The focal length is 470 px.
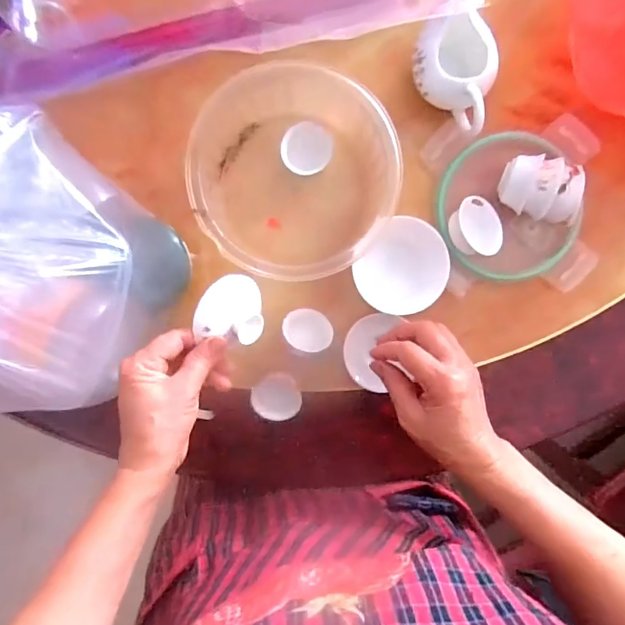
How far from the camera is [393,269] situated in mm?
418

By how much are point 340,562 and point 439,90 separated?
380 mm

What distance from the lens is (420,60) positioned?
0.408 meters

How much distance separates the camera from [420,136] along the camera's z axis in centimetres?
43.4

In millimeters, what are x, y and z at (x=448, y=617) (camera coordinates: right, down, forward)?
(64, 142, 219)

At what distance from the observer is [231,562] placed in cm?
36.0

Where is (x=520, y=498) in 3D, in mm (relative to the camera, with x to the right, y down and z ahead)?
(150, 134, 338)

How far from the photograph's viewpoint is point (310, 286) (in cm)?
52.2

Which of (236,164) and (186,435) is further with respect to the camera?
(236,164)

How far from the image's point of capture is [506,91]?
452 mm

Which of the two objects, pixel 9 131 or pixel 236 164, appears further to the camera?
pixel 236 164

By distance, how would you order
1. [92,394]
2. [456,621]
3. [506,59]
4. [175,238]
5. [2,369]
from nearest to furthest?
[456,621] → [2,369] → [92,394] → [175,238] → [506,59]

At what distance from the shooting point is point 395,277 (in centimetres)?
41.8

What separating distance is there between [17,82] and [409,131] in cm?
32.1

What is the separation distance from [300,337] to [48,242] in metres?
0.214

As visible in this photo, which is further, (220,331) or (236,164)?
(236,164)

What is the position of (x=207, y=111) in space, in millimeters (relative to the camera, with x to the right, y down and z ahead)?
(-81, -155, 362)

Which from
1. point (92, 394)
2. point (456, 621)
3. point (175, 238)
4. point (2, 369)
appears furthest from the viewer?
point (175, 238)

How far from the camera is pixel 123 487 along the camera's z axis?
31.6 centimetres

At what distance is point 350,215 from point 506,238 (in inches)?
6.00

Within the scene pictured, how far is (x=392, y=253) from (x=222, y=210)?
165 millimetres

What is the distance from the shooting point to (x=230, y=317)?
376 millimetres

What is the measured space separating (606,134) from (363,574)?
42.5 cm
